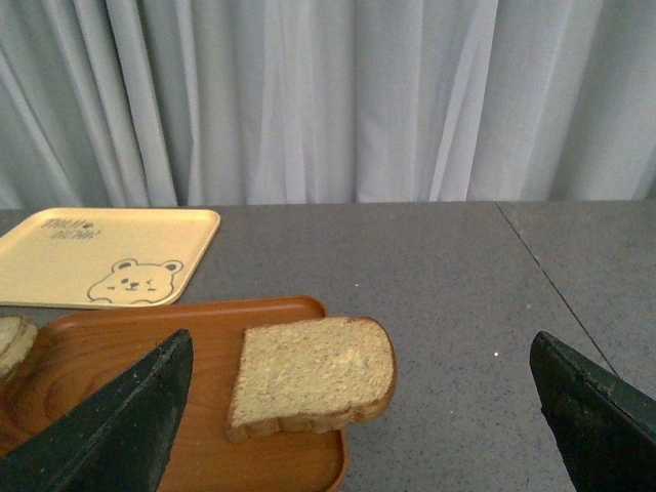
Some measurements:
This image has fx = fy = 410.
| fingertip move to the plate at (83, 349) | 26.5 cm left; 23.1 cm down; 23.8 cm forward |
